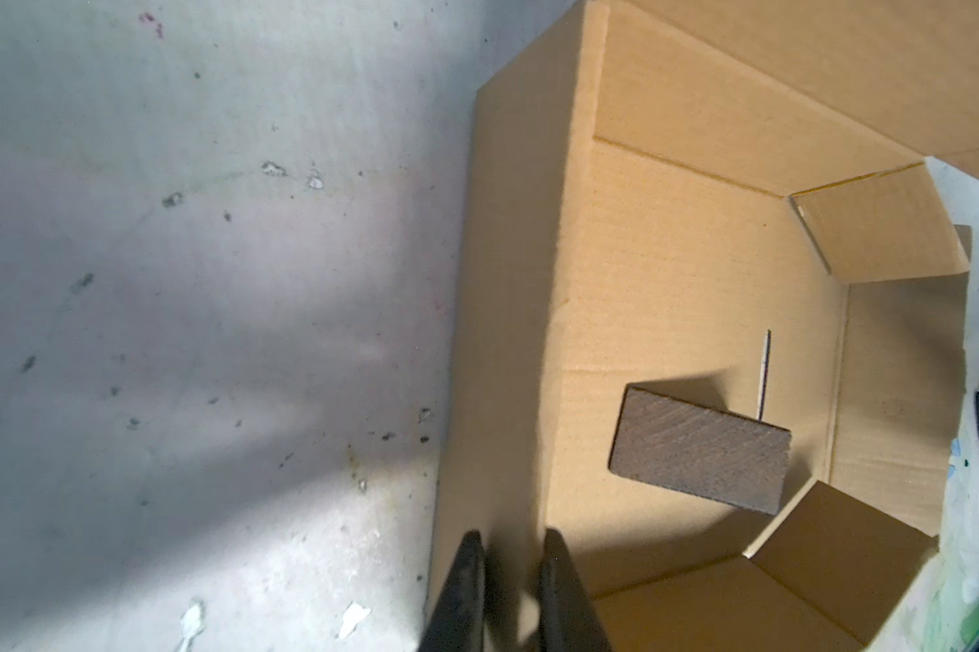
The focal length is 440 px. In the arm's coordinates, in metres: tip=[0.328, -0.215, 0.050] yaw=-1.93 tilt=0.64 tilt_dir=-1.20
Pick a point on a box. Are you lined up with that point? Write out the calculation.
Box: at (831, 22)
Going straight down, the gripper lands at: (447, 486)
Offset right in the picture ≈ 0.045 m
Offset up in the picture ≈ 0.096 m
Picture right, in the arm's axes = (cos(yaw), sin(yaw)) = (cos(-1.93), sin(-1.93)) = (-0.352, -0.936)
Picture up, in the arm's axes = (-sin(yaw), cos(yaw)) = (0.936, -0.352)
Move = offset right · picture right + offset up · picture up = 0.045 · (-0.352, -0.936) + 0.096 · (0.936, -0.352) = (0.074, -0.076) m
Goal = tip + move = (0.328, -0.215) + (0.074, -0.076) = (0.402, -0.291) m
Length of the move = √(0.074² + (-0.076)²) = 0.106 m
Lined up (within 0.02 m)? 0.106 ≥ 0.02, so no
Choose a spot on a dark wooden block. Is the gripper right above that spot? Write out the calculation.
Dark wooden block: at (686, 447)
Going straight down, the gripper lands at: (447, 486)
Offset right in the picture ≈ 0.086 m
Offset up in the picture ≈ -0.004 m
Picture right, in the arm's axes = (cos(yaw), sin(yaw)) = (cos(-1.93), sin(-1.93)) = (-0.352, -0.936)
Picture up, in the arm's axes = (-sin(yaw), cos(yaw)) = (0.936, -0.352)
Move = offset right · picture right + offset up · picture up = 0.086 · (-0.352, -0.936) + (-0.004) · (0.936, -0.352) = (-0.034, -0.079) m
Goal = tip + move = (0.328, -0.215) + (-0.034, -0.079) = (0.294, -0.294) m
Length of the move = √((-0.034)² + (-0.079)²) = 0.086 m
Lined up (within 0.02 m)? 0.086 ≥ 0.02, so no
